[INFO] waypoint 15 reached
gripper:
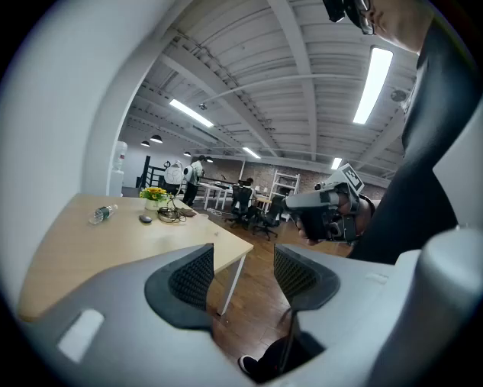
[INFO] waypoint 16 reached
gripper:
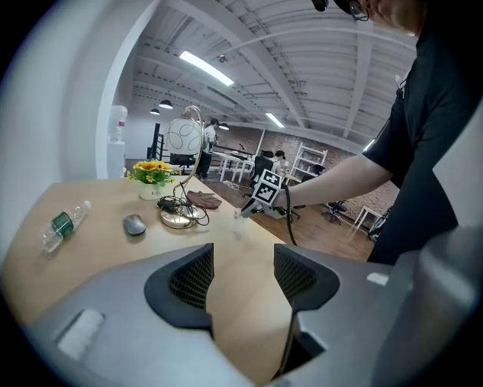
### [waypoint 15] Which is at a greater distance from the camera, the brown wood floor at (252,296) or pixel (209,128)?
pixel (209,128)

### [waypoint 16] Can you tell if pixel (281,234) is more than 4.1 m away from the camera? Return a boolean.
False

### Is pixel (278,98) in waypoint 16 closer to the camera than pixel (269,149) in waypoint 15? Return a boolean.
True

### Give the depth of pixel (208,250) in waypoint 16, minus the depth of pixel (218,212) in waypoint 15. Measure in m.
-3.6

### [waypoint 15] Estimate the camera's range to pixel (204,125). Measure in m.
3.6

